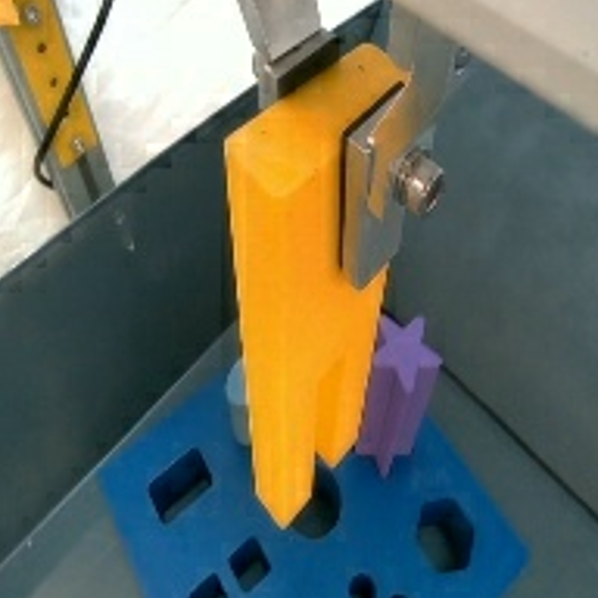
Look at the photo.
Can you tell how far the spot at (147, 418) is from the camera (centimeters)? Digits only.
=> 43.9
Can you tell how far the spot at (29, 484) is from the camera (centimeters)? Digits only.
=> 38.0
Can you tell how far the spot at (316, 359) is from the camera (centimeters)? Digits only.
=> 17.1
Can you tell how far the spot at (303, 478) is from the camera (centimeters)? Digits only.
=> 22.2
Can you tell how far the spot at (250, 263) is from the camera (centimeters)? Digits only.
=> 14.0
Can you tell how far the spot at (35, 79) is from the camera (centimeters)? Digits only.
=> 33.8
